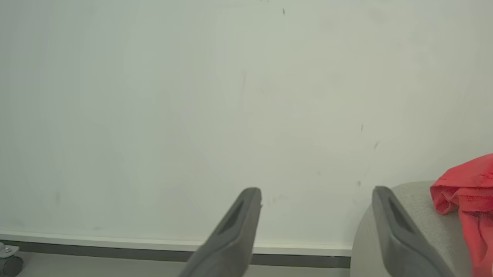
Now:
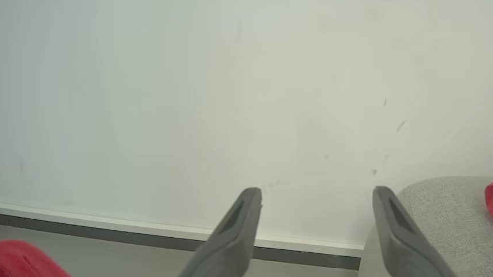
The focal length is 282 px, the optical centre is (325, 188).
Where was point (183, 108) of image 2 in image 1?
[198, 142]
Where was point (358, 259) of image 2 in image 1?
[348, 258]
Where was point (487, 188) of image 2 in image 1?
[431, 188]
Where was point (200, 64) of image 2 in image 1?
[212, 107]
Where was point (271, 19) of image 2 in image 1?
[267, 71]
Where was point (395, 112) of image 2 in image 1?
[369, 135]
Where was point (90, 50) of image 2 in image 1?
[121, 100]
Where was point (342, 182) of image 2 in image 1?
[332, 193]
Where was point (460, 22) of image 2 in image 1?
[411, 65]
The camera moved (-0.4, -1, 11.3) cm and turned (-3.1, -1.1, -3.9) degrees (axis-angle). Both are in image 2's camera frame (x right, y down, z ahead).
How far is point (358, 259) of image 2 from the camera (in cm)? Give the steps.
In image 1: (348, 258)
Lens distortion: small
Without the rotation = (348, 258) rotated by (3.1, 1.1, 3.9) degrees = (349, 244)
Shift in y = 244 - 259 = -15 px
Pixels from centre = 244 - 188 = 56 px
Depth = (focal length * move down - pixels from centre * move ahead) / shift = (282 * (-1) - 56 * 11.3) / (-15) = (-282 - 632.8) / (-15) = -914.8 / (-15) = 61.0 cm
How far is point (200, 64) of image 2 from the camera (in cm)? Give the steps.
In image 1: (212, 107)
Lens distortion: small
Without the rotation = (212, 107) rotated by (3.1, 1.1, 3.9) degrees = (223, 83)
Shift in x = 223 - 200 = 23 px
Pixels from centre = 223 - 325 = -102 px
Depth = (focal length * move right - pixels from centre * move ahead) / shift = (282 * (-0.4) - (-102) * 11.3) / 23 = (-112.8 - (-1152.6)) / 23 = 1039.8 / 23 = 45.2 cm
